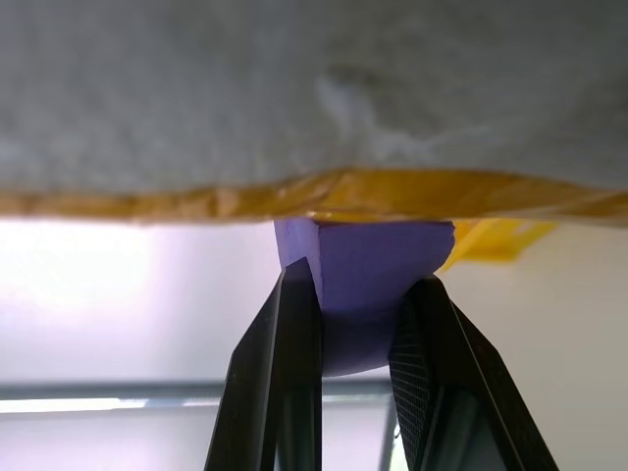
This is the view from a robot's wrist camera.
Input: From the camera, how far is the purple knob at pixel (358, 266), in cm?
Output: 6.7 cm
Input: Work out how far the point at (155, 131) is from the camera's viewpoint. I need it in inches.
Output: 2.1 in
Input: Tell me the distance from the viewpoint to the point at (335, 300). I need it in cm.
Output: 7.2 cm
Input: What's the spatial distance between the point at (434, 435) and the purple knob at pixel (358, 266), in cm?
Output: 3.2 cm
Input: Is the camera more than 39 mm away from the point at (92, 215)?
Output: yes
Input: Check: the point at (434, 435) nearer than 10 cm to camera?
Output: yes
